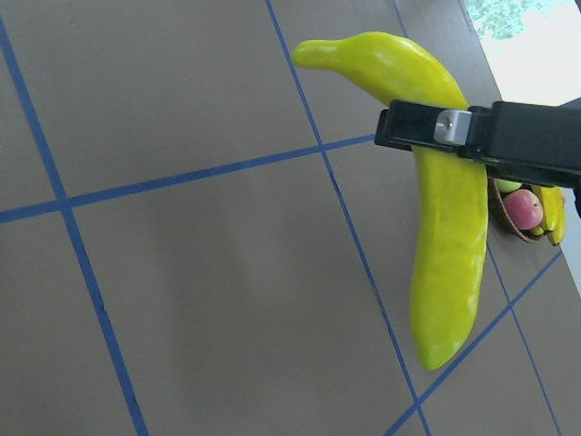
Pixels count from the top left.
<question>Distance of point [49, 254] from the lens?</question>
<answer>about 0.431 m</answer>
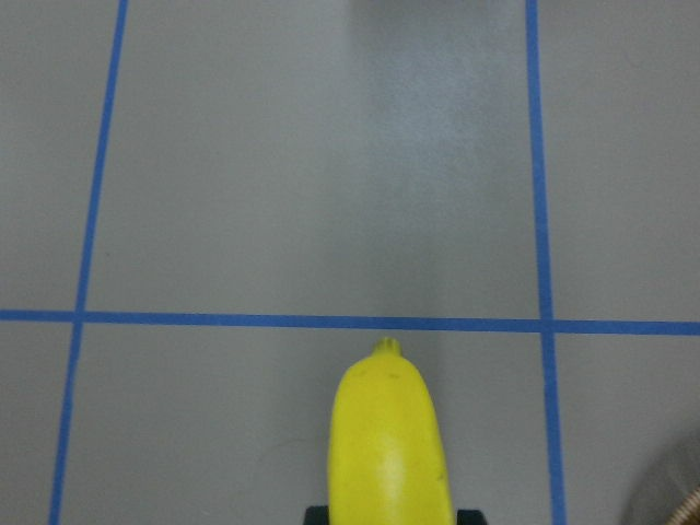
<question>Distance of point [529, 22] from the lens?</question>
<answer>about 0.446 m</answer>
